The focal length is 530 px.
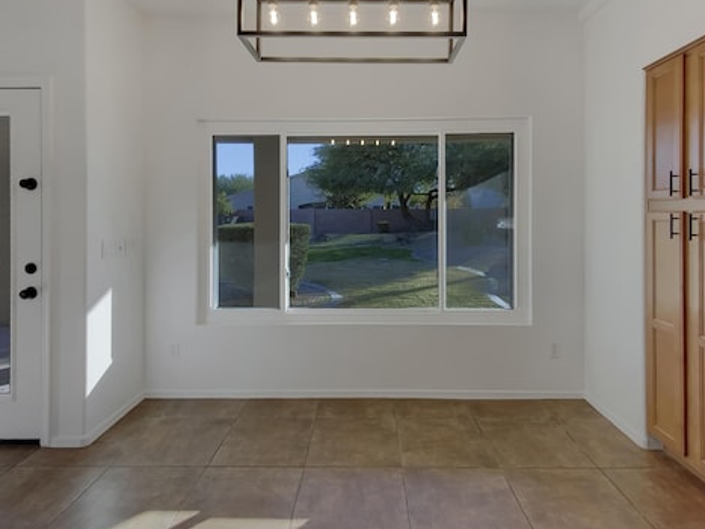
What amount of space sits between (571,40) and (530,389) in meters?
2.62

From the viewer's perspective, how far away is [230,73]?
155 inches

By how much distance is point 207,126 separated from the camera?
402cm

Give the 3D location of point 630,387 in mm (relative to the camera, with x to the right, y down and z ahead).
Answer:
(1740, 767, 3299)

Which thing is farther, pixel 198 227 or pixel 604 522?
pixel 198 227

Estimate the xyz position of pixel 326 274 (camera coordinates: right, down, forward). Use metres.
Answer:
(-0.20, 0.07, 4.14)

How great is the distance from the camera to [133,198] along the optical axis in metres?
3.81

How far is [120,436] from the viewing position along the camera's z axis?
3.38 metres

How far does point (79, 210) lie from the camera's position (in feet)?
10.4

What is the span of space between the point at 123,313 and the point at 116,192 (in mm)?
833

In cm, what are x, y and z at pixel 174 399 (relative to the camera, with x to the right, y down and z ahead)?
(-134, 101, 402)

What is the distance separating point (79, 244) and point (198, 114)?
1.36m

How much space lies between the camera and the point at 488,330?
3.97 m

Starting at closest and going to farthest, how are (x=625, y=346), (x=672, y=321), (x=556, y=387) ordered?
(x=672, y=321) < (x=625, y=346) < (x=556, y=387)

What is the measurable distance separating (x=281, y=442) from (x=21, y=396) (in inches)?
62.2

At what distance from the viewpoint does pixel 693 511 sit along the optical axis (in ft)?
8.14

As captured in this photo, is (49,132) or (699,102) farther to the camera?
(49,132)

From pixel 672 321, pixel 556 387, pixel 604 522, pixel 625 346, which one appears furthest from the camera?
pixel 556 387

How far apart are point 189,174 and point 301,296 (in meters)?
1.26

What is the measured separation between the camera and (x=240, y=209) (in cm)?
410

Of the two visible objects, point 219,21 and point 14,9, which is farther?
point 219,21

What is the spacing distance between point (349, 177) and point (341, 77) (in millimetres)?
742

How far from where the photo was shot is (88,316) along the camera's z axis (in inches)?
127
